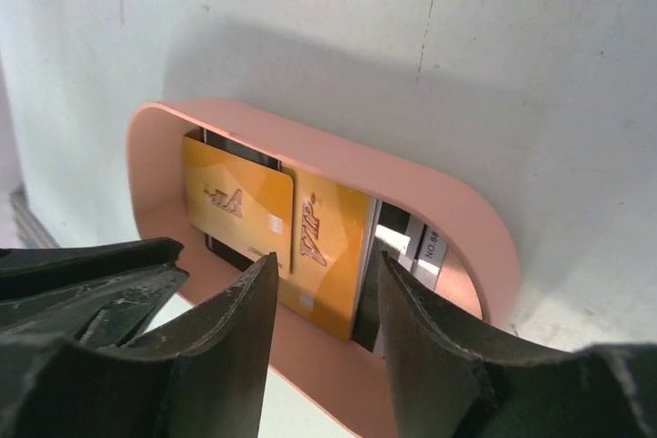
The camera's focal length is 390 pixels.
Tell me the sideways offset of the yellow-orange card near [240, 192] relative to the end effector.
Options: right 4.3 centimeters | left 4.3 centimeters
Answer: left 4.3 centimeters
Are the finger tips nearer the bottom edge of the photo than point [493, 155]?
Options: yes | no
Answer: yes
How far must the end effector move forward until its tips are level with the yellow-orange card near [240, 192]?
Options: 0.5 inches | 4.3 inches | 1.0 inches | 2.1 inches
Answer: 2.1 inches
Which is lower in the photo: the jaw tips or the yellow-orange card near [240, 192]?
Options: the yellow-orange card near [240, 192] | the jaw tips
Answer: the jaw tips
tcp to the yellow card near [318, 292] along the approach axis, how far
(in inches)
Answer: 0.3 inches.
